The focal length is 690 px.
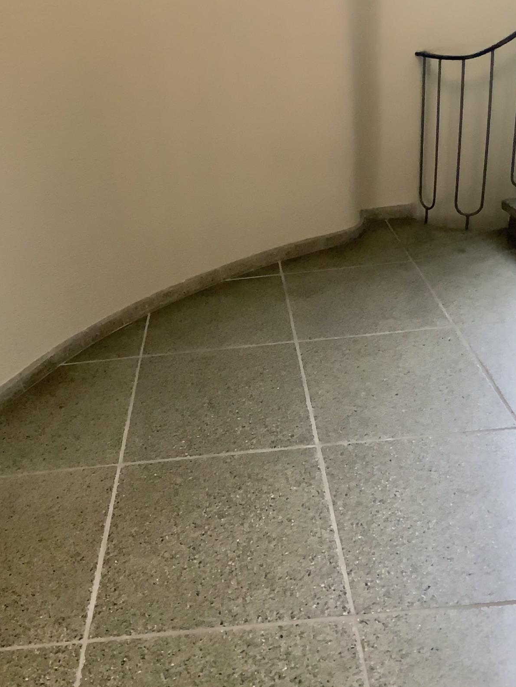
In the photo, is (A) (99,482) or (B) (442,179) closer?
(A) (99,482)

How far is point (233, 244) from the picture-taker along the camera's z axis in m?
3.60

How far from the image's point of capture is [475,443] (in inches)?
89.5

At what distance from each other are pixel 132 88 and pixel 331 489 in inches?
74.6

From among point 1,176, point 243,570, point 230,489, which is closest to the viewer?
point 243,570

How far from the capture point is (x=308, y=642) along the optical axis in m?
1.67

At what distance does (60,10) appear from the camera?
260 centimetres

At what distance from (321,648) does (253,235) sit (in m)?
2.39

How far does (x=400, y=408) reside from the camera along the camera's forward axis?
97.9 inches

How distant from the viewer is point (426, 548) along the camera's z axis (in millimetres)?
1903

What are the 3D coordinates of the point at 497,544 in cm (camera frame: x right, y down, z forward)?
(65, 55, 189)

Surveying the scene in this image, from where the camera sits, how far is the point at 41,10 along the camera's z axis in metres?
2.54

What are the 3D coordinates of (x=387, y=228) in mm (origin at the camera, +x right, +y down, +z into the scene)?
(761, -678, 4097)

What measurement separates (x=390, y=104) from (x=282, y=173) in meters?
0.80

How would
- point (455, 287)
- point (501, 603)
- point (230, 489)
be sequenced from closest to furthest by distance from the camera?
1. point (501, 603)
2. point (230, 489)
3. point (455, 287)

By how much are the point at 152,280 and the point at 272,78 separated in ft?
3.73

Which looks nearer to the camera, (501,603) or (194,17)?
(501,603)

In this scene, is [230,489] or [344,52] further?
[344,52]

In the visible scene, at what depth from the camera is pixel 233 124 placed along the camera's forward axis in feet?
10.9

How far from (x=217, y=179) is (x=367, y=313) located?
3.27 feet

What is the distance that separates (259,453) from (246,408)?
28 centimetres

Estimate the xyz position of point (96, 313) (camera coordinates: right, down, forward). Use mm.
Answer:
(-731, -136, 3125)

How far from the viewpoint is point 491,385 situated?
2561 millimetres
